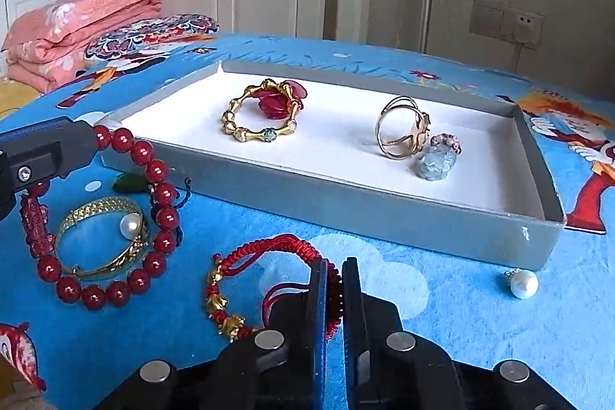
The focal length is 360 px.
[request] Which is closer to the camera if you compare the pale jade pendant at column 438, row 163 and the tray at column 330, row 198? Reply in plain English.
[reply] The tray is nearer.
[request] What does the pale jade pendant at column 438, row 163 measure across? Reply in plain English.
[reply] Looks like 1 inch.
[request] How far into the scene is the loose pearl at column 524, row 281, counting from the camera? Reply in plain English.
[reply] It's roughly 6 inches from the lens.
